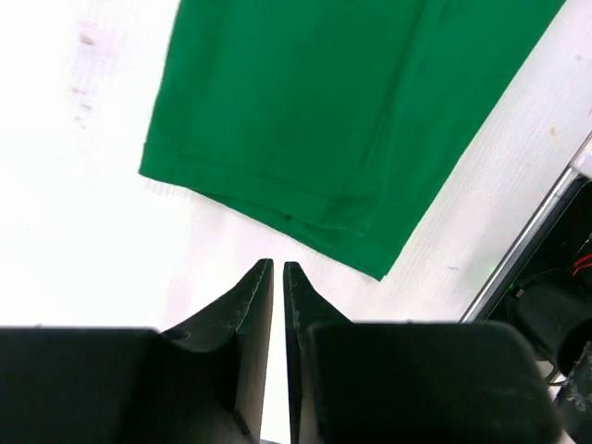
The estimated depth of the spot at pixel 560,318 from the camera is 24.9cm.
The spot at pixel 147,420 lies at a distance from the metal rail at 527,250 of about 32.8cm.
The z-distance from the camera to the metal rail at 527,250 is 29.0cm.
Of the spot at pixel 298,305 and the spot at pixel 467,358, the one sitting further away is the spot at pixel 298,305.
